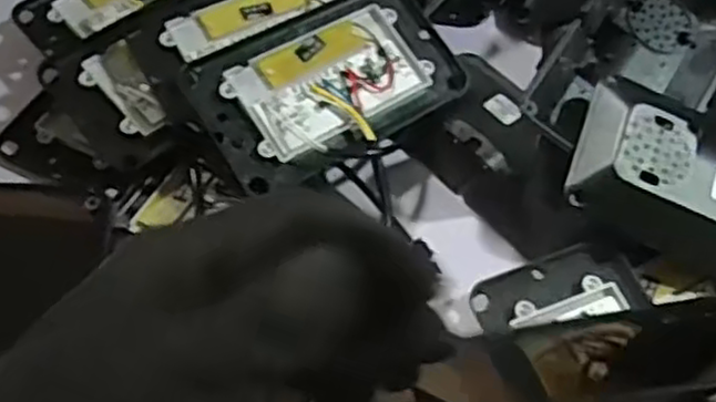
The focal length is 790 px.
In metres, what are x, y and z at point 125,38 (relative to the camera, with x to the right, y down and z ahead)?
(-0.137, -0.096, 0.463)

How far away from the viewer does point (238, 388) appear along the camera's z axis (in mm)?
192

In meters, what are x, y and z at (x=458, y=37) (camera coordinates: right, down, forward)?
(0.068, -0.112, 0.538)

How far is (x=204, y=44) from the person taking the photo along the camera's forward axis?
45.9cm

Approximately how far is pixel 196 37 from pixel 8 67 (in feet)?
0.479

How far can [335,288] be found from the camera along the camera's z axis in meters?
0.194

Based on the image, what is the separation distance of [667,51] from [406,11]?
16.0 cm

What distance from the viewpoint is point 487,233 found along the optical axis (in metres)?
0.446

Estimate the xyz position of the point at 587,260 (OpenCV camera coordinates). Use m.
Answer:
(0.121, 0.031, 0.419)

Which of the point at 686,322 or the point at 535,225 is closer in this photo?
the point at 686,322

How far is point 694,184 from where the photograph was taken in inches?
16.25

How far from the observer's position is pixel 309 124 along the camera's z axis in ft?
1.439

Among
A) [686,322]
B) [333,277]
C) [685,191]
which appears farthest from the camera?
[685,191]

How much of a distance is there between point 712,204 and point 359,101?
195mm

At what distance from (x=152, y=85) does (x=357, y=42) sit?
121mm

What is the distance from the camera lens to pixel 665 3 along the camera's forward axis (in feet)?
1.608

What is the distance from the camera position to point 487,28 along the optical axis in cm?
54.2

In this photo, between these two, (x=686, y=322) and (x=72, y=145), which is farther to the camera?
(x=72, y=145)

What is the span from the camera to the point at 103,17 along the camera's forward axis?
0.488 meters

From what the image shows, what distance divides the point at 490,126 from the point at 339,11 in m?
0.114

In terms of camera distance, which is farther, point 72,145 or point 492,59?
point 492,59

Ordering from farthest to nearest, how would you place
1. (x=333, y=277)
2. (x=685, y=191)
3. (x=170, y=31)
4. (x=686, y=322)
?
1. (x=170, y=31)
2. (x=685, y=191)
3. (x=686, y=322)
4. (x=333, y=277)

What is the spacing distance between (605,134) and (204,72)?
220 millimetres
